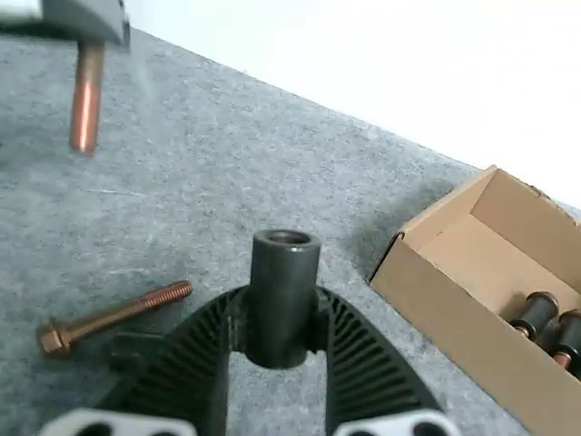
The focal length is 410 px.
- i need the depth for pixel 434,329
Answer in mm.
- Pixel 434,329 appears at a camera distance of 246 mm.
- The box at 454,300 — depth (mm)?
- The box at 454,300 is at a depth of 228 mm.
- Compute the depth of pixel 340,344 in camera coordinates. Answer in mm.
- The z-distance from the camera to pixel 340,344 is 99 mm.
